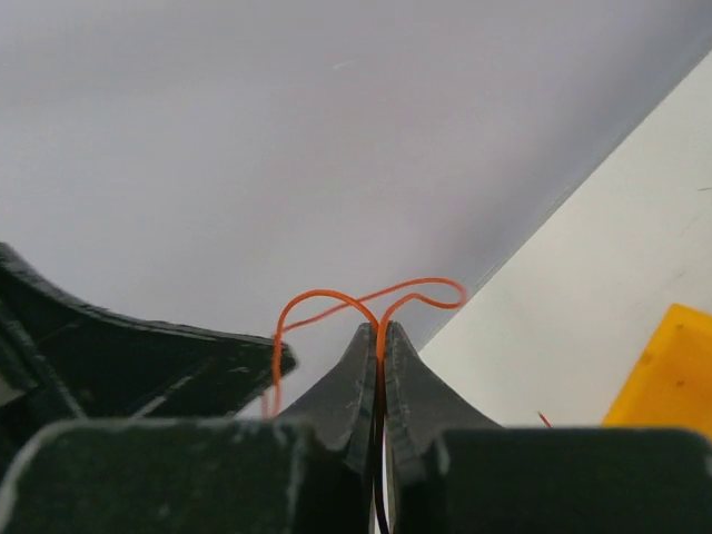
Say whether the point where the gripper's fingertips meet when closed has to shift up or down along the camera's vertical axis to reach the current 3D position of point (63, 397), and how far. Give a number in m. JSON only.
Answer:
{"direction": "down", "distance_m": 0.024}

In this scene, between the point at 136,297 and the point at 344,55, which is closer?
the point at 344,55

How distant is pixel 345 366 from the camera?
101mm

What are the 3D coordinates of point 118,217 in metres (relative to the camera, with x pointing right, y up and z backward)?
(-0.217, 0.045, -0.447)

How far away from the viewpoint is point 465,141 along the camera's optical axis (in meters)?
0.474

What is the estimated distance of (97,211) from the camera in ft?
1.446

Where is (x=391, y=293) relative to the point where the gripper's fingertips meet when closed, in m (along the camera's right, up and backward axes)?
(0.034, -0.012, -0.411)

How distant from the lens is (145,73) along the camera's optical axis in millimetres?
388

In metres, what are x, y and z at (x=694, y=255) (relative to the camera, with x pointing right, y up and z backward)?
(0.243, 0.008, -0.327)

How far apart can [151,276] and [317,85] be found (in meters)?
0.249

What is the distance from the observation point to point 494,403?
0.416 m

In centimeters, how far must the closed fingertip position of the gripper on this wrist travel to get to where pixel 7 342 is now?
11.4

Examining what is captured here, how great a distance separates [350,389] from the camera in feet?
0.288

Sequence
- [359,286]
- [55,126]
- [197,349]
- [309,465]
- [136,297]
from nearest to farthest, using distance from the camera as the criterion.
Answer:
[309,465] < [197,349] < [55,126] < [136,297] < [359,286]

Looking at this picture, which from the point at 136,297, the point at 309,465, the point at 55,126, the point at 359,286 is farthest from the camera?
the point at 359,286

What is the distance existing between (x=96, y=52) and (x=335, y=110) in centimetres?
19.0

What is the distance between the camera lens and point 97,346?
0.169m

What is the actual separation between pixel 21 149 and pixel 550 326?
0.464 metres

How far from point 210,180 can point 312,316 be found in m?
0.197

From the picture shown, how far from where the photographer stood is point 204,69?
1.290 feet

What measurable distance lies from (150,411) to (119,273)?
1.120 ft

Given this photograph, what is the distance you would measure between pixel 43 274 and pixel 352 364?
1.517 feet

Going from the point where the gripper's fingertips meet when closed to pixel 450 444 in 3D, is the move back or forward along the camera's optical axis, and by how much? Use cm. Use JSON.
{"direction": "back", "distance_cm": 11.8}

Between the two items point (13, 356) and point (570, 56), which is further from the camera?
point (570, 56)

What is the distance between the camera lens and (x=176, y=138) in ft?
1.371

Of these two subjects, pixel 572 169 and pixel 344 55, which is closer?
pixel 344 55

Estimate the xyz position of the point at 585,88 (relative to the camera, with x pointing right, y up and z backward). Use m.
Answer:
(0.231, 0.181, -0.469)
